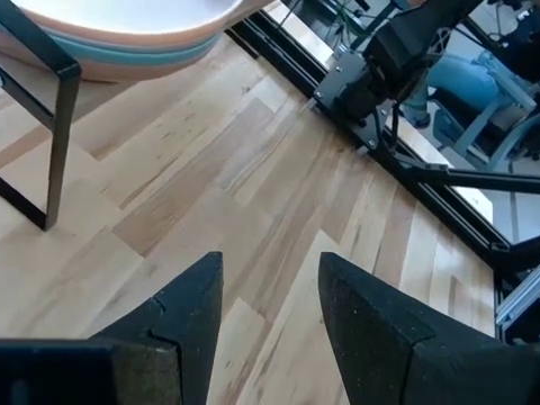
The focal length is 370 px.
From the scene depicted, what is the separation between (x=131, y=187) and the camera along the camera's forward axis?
332 mm

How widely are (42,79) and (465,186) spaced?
575 mm

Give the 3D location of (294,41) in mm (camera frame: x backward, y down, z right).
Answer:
(-594, -261, 38)

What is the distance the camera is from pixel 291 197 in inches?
17.61

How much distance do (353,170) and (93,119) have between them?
0.36 m

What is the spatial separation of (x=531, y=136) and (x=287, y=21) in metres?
1.74

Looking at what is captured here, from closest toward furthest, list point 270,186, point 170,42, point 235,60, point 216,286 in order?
point 216,286, point 170,42, point 270,186, point 235,60

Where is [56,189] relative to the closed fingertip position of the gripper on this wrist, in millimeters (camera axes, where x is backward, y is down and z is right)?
(-109, -28, -136)

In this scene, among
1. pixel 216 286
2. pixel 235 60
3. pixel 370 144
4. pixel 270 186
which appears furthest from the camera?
pixel 370 144

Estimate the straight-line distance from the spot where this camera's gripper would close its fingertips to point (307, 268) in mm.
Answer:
306

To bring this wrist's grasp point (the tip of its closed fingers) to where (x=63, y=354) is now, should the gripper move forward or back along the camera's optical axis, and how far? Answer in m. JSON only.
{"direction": "back", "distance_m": 0.077}

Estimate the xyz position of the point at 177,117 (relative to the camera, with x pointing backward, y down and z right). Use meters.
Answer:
(-0.404, -0.095, -0.105)

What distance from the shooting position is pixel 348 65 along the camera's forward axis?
64.2 centimetres

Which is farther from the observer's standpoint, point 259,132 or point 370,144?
point 370,144

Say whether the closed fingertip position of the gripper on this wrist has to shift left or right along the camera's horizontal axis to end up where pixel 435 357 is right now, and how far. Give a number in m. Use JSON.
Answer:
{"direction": "right", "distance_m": 0.023}

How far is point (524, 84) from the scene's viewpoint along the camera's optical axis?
5.909ft

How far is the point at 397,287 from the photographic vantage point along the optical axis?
18.88 inches

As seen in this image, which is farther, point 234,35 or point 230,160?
point 234,35

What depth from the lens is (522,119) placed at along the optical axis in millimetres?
1840

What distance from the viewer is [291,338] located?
35.3cm

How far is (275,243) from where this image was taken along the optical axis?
1.308 ft

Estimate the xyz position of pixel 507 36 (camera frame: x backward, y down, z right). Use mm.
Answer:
(-1569, -684, 977)

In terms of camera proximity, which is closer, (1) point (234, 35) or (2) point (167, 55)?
(2) point (167, 55)

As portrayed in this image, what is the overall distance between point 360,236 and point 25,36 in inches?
16.68

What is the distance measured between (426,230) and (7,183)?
21.73 inches

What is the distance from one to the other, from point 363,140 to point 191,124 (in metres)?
0.28

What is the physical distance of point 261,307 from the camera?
0.35 meters
